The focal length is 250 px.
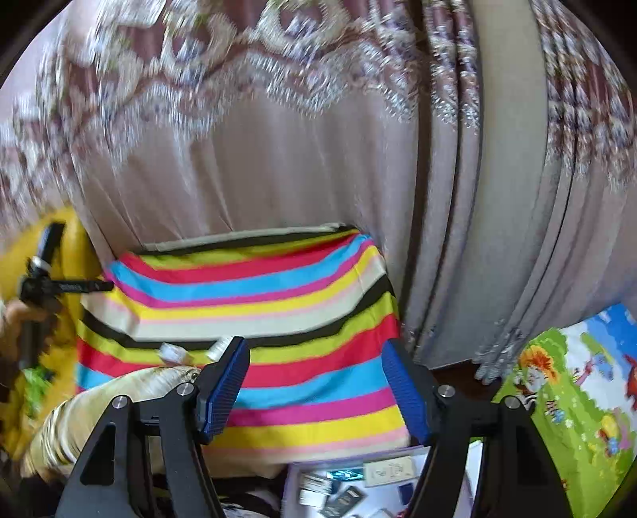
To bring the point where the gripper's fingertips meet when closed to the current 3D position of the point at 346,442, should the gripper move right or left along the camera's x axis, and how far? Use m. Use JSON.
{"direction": "right", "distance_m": 0.052}

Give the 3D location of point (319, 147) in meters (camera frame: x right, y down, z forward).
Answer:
(0.008, -0.323, 0.571)

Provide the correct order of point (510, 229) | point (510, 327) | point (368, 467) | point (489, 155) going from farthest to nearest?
point (510, 327) > point (510, 229) > point (489, 155) > point (368, 467)

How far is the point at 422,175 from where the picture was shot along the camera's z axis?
51.1 centimetres

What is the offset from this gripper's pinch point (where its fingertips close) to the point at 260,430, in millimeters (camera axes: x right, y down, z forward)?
(-102, 250, 241)

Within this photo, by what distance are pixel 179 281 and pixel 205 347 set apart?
30.5 centimetres

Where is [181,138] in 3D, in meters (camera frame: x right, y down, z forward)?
(-0.357, -0.359, 0.507)

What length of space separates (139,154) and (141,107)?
0.143 metres

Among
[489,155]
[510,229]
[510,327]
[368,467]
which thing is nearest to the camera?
[368,467]

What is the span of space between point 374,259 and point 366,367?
9.67 inches

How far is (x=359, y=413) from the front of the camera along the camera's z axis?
0.391 meters

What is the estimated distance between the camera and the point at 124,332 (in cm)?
55.8

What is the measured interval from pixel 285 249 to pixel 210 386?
684 mm

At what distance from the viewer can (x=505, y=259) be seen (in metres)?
0.632

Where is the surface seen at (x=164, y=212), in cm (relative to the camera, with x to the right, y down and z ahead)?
(-46.9, -18.6, 63.9)

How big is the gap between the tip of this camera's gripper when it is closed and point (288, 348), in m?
0.432

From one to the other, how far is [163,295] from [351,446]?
695 millimetres

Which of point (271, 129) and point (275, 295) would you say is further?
point (275, 295)

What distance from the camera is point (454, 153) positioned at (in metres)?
0.429

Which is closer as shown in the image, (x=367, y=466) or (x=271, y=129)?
(x=367, y=466)

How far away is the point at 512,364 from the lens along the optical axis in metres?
0.739

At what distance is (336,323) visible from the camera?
566 mm

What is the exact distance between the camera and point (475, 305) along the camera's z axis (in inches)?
29.38

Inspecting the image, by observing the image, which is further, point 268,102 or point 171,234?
point 171,234

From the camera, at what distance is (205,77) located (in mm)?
409

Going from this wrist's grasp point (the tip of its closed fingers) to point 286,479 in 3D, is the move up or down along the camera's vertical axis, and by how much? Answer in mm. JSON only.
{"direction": "down", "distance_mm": 310}

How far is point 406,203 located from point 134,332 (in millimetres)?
831
